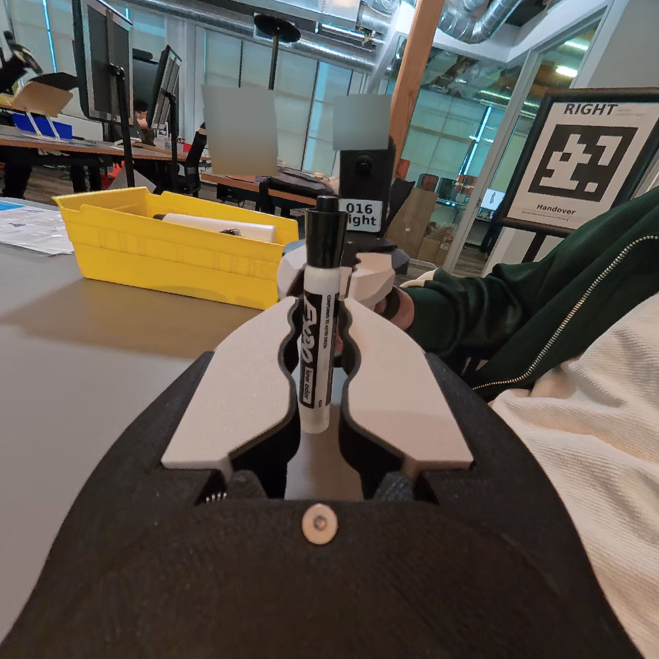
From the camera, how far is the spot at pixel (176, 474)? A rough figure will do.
around 0.06 meters

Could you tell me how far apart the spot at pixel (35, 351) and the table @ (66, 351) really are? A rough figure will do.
around 0.02 meters

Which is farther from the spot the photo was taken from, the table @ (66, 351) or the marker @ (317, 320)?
the table

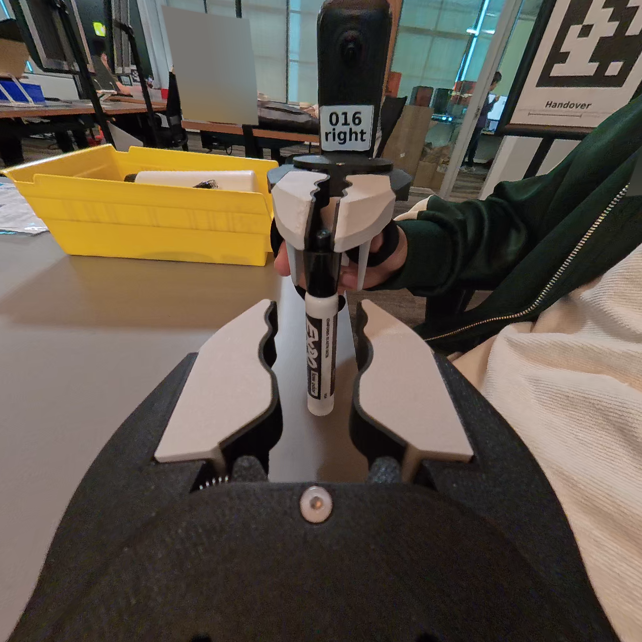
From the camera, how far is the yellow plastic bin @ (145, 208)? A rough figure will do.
around 0.32 meters

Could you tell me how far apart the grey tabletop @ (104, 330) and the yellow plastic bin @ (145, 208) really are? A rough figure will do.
around 0.15 meters

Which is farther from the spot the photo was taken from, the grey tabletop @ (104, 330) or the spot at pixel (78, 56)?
the spot at pixel (78, 56)

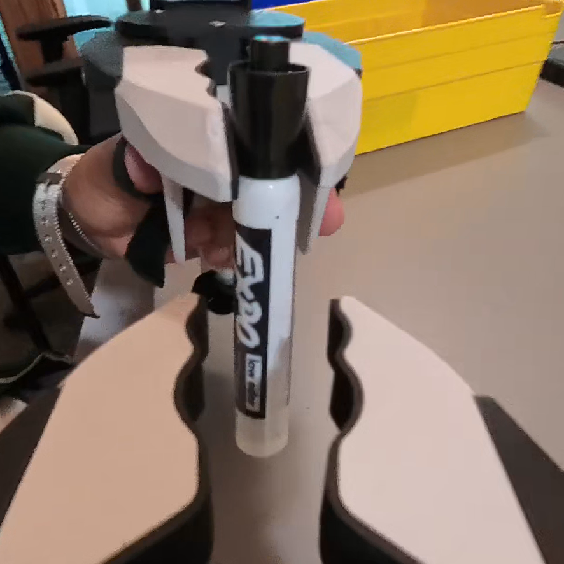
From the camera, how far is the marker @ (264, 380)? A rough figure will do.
around 0.15 meters

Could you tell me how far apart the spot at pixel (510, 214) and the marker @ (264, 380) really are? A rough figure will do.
around 0.32 meters

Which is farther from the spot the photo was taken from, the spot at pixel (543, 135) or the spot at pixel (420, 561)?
the spot at pixel (543, 135)

